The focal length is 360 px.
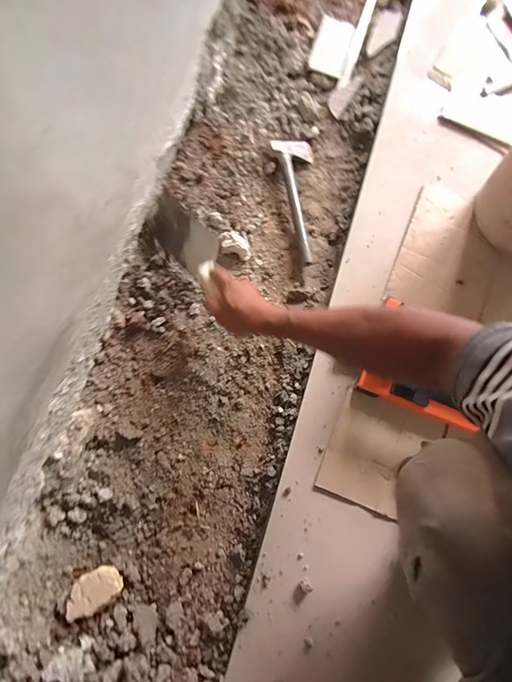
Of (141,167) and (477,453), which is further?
(141,167)

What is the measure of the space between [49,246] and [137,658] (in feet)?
1.833

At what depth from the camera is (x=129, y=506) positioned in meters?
0.570

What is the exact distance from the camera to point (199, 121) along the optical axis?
0.707 m

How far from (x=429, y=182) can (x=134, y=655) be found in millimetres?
912

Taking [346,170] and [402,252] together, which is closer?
[402,252]

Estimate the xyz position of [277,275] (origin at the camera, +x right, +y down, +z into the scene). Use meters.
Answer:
(0.039, -0.121, 0.670)

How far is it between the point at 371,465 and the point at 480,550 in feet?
1.220

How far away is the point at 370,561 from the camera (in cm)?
55.4

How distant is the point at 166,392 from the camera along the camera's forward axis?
24.42 inches

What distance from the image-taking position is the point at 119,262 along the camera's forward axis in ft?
1.842

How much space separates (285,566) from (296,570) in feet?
0.054

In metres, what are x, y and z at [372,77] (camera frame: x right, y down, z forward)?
(0.245, -0.553, 0.758)

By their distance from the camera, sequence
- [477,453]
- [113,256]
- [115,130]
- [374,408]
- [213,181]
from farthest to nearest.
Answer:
[213,181] → [374,408] → [113,256] → [115,130] → [477,453]

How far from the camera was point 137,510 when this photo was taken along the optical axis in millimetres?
573

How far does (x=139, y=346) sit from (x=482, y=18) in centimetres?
96.9

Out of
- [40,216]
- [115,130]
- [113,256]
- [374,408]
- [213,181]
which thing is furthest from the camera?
[213,181]

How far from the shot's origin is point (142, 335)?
62.8 cm

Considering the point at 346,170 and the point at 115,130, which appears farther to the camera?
the point at 346,170

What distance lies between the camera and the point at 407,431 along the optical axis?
597 millimetres

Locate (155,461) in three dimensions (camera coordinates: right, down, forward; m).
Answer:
(-0.164, 0.195, 0.589)

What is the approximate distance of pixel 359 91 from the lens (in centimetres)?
75.3

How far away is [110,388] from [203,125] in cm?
53.7
